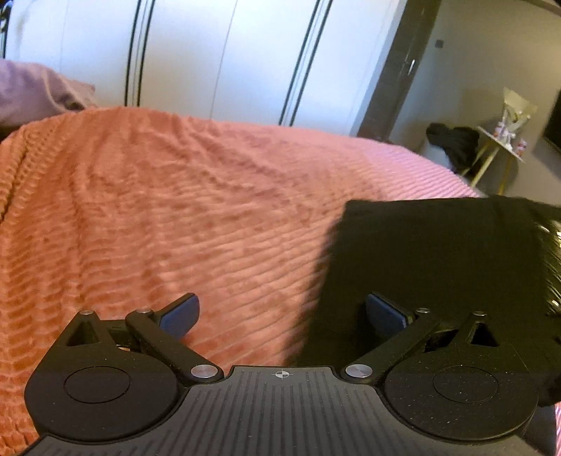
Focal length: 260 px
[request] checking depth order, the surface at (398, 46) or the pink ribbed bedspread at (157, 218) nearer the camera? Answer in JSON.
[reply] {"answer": "pink ribbed bedspread at (157, 218)"}
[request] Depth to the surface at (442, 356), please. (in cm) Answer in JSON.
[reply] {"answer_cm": 6.1}
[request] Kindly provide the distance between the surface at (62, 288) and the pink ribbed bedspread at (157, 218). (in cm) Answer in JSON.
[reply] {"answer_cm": 14.3}
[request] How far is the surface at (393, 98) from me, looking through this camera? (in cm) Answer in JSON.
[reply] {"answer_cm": 224.2}
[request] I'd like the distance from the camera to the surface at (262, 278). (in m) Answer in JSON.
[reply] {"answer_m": 0.276}
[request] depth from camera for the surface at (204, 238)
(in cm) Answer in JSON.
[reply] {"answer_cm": 29.5}
